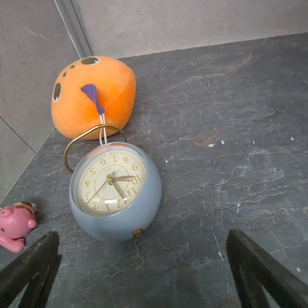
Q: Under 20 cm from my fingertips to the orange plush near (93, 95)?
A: yes
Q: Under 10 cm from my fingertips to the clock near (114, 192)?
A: yes
